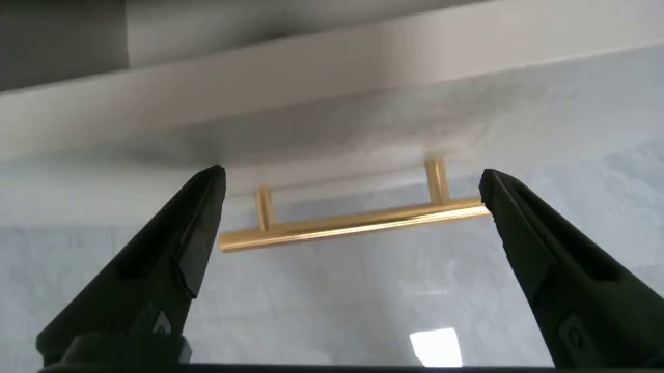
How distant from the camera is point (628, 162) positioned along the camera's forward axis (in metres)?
0.62

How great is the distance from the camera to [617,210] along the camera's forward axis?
2.017ft

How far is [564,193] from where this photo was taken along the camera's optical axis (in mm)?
622

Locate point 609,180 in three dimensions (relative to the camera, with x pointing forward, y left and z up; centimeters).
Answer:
(61.9, -51.3, 0.7)

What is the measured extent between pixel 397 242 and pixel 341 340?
0.20 metres

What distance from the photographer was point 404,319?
24.02 inches

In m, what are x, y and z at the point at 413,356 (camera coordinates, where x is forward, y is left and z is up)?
(0.590, -0.144, -0.302)

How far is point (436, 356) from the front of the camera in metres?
0.59

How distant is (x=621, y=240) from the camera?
61.0cm

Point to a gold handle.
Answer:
[353,224]

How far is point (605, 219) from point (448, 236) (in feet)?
0.94

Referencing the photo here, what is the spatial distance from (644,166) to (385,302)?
21.14 inches

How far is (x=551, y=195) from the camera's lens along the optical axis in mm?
622

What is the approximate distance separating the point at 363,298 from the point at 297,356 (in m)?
0.16

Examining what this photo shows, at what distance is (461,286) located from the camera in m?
0.62
